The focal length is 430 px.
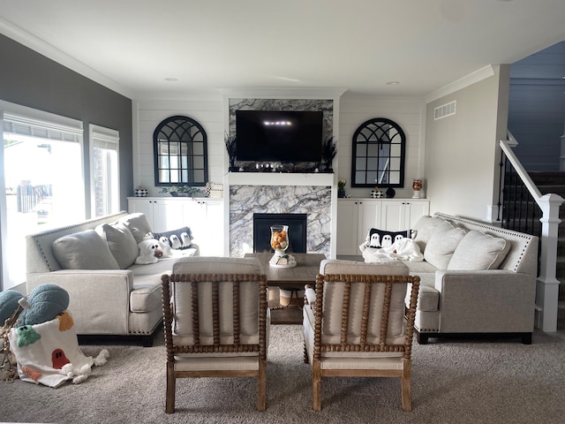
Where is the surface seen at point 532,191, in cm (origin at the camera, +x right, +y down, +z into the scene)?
(240, -20, 410)

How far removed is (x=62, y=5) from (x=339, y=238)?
487cm

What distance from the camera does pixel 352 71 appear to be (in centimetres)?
514

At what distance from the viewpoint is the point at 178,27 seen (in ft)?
11.8

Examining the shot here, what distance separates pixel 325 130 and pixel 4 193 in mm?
4330

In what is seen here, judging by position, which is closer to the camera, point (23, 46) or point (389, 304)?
point (389, 304)

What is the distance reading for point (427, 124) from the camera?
6820 mm

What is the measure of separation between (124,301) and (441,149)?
485 cm

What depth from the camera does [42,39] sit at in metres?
3.93

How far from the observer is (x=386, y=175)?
23.1 feet

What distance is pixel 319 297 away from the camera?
2377 mm

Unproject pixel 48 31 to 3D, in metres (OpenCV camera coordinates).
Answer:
(-2.02, -1.56, 3.71)

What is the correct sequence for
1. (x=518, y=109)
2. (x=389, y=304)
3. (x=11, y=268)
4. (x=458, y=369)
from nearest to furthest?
(x=389, y=304), (x=458, y=369), (x=11, y=268), (x=518, y=109)

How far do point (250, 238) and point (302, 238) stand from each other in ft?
2.63

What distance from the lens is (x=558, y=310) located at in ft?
12.9

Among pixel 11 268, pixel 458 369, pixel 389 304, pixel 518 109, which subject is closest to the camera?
pixel 389 304

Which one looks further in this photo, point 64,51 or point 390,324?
point 64,51

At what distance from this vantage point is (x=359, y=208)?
22.1 feet

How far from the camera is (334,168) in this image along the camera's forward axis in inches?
260

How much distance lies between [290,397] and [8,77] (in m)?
3.40

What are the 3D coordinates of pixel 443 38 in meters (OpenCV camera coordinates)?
(1.43, -1.54, 3.79)

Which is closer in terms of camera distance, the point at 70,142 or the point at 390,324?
the point at 390,324

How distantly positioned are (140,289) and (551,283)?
3548mm
